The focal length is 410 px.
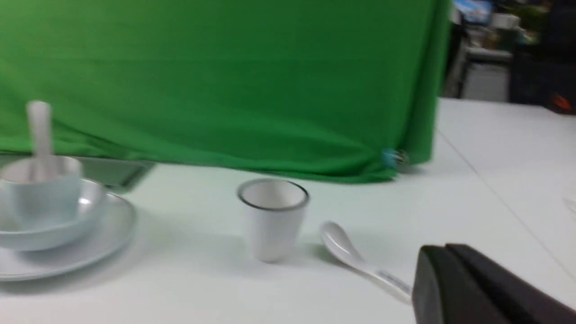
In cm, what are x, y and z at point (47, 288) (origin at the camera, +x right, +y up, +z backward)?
(-23.1, -11.1, -38.1)

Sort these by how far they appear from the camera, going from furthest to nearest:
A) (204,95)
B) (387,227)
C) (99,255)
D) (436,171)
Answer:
(436,171) → (204,95) → (387,227) → (99,255)

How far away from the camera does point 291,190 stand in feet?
1.491

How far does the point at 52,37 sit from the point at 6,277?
1.349ft

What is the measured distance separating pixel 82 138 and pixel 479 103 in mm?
1117

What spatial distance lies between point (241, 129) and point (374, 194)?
0.770 ft

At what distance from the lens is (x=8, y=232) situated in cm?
37.8

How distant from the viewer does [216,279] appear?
0.415 m

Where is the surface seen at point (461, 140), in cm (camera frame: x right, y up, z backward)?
(37.0, 6.5, -92.0)

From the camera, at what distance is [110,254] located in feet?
1.440

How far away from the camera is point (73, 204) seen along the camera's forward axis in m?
0.420

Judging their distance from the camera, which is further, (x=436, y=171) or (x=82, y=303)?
(x=436, y=171)

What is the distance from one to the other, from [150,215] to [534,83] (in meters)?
1.359

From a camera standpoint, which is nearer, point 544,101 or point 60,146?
point 60,146

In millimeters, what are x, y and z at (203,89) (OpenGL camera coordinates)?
(-146, 126, -643)

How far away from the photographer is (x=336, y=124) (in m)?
0.654

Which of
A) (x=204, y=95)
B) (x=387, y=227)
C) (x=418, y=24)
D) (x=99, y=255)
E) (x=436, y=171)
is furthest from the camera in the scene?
(x=436, y=171)

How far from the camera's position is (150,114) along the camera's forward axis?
66.1 cm

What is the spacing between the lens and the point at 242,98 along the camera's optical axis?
25.43 inches

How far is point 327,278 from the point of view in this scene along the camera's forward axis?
429 millimetres

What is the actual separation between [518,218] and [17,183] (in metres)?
0.618

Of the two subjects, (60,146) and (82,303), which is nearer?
(82,303)

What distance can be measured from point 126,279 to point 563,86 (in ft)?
4.599
